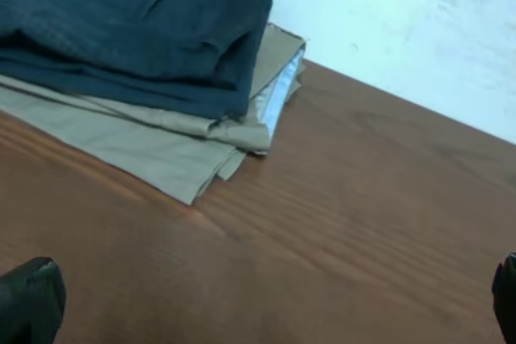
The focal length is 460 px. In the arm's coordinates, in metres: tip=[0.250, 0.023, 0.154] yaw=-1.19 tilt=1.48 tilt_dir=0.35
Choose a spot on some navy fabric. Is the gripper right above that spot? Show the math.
Navy fabric: at (111, 7)
Going straight down, the gripper lands: below the image
Error right in the image ~ -0.126 m
Error up in the image ~ 0.338 m
Image right, in the arm's axes = (cos(yaw), sin(yaw)) = (cos(-1.19), sin(-1.19)) = (0.372, -0.928)
Image up, in the arm's axes = (-sin(yaw), cos(yaw)) = (0.928, 0.372)
Move = error right * image right + error up * image up = -0.126 * (0.372, -0.928) + 0.338 * (0.928, 0.372) = (0.267, 0.243) m
Goal = tip + move = (0.250, 0.023) + (0.267, 0.243) = (0.517, 0.266) m
Length of the move = sqrt(0.267**2 + 0.243**2) = 0.361 m
Lined up (within 0.02 m)? 0.361 >= 0.02, so no
